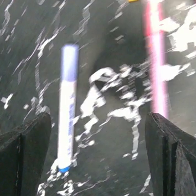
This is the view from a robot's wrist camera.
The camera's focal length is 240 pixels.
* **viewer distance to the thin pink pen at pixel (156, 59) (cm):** 18.6
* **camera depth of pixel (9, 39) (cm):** 21.7
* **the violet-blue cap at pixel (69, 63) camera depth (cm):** 20.6
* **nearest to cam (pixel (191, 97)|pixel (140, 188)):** pixel (191, 97)
